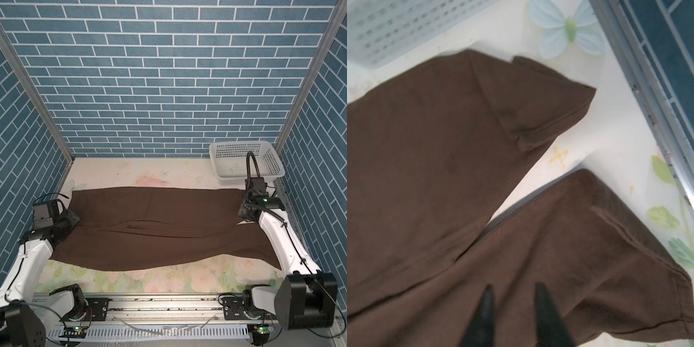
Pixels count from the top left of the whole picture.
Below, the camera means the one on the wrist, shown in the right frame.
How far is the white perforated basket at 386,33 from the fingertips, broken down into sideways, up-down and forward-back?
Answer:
12.2 cm left, 12.3 cm up, 17.7 cm forward
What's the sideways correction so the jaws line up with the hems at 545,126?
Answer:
4.5 cm right
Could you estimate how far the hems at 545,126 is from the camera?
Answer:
24.2 cm
